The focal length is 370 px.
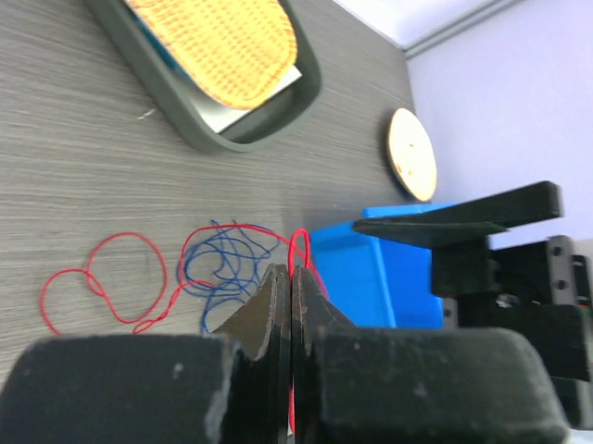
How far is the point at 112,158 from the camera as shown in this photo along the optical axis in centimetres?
34.3

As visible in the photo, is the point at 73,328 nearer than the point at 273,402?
No

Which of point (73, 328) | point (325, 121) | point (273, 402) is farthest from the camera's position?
point (325, 121)

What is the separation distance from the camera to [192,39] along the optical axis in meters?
0.351

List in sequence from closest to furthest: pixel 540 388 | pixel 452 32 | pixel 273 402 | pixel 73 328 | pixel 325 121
pixel 540 388 → pixel 273 402 → pixel 73 328 → pixel 325 121 → pixel 452 32

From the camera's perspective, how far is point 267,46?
429 mm

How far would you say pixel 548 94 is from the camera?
73.7 cm

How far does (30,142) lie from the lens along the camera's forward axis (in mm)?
297

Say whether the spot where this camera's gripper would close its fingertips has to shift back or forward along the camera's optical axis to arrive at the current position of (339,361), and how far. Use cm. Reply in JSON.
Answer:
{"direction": "back", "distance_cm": 11.7}

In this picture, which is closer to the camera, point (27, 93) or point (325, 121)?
point (27, 93)

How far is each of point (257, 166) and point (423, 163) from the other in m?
0.484

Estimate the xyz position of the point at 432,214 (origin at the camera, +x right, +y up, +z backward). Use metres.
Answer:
(0.088, 0.007, -0.238)

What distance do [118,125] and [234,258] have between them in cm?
18.5

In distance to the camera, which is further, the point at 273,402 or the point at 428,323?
the point at 428,323

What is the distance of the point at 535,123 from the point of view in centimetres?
75.2

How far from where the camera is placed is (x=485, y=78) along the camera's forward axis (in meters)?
0.819

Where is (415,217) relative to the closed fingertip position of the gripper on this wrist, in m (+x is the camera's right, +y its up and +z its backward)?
(0.081, 0.022, -0.088)

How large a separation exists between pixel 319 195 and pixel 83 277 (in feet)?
1.117

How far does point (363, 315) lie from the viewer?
46.2 cm

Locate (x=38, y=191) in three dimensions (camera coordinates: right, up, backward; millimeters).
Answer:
(-212, 26, -295)

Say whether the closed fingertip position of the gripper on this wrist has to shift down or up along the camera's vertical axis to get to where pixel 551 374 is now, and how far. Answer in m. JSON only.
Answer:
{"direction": "down", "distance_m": 0.062}

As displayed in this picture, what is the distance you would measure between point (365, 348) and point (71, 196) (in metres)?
0.346

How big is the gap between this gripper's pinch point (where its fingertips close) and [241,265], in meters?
0.288

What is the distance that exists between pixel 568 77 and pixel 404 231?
72.5cm

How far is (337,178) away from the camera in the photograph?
23.54 inches

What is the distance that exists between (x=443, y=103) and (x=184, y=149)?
28.10 inches

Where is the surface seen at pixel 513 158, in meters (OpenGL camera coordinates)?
(0.468, 0.142, -0.779)
